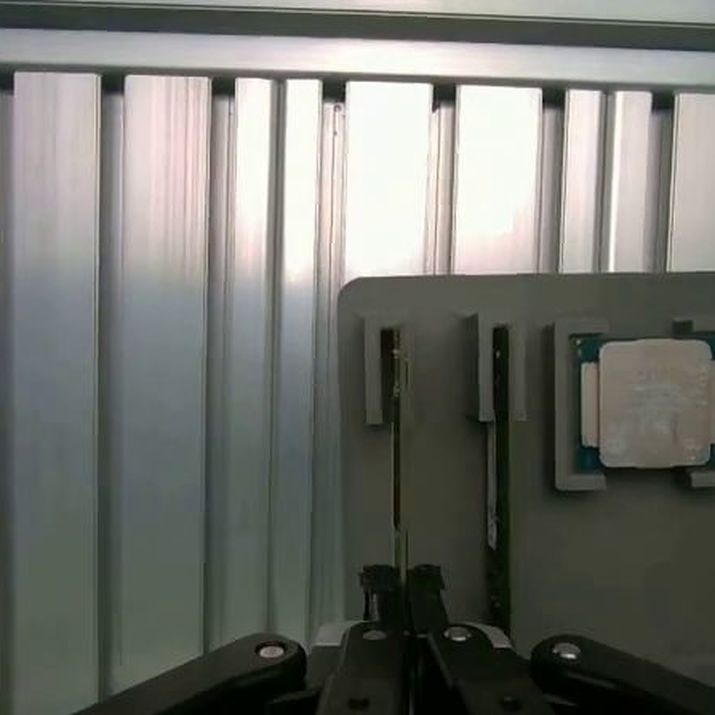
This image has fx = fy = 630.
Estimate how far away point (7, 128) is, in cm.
22.4
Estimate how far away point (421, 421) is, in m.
0.220
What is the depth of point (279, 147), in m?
0.226
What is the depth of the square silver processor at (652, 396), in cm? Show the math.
Physical size ≈ 4.3 cm
Opposite edges: (652, 339), (652, 467)
Size in pixels = 467 - 339 = 128 px
Depth = focal length · physical size / size in pixels = 630 · 4.3 / 128 = 21.2 cm
